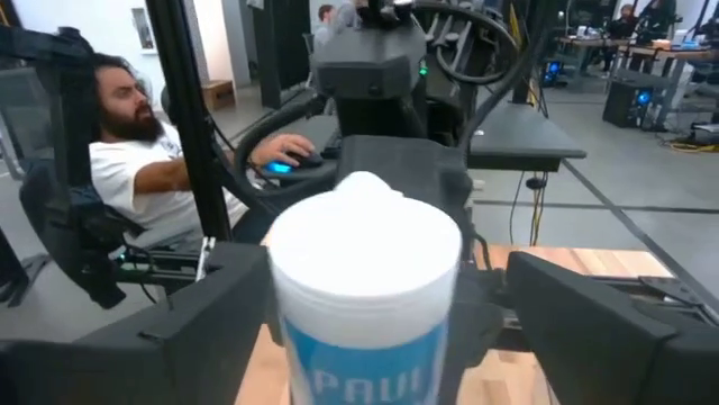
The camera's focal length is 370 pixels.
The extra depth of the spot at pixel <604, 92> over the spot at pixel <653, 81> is 129 centimeters.
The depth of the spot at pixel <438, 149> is 17 centimeters.
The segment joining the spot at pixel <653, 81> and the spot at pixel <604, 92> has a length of 136 centimeters.
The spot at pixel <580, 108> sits 504 centimeters from the camera.
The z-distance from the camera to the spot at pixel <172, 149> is 120 centimeters.
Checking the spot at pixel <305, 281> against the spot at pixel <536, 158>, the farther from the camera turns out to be the spot at pixel <536, 158>.
